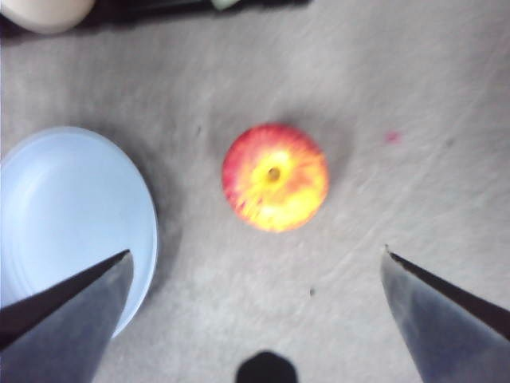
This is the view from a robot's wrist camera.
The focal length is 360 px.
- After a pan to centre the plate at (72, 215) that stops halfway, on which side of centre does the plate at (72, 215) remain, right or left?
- Left
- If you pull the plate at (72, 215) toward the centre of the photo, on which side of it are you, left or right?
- Right
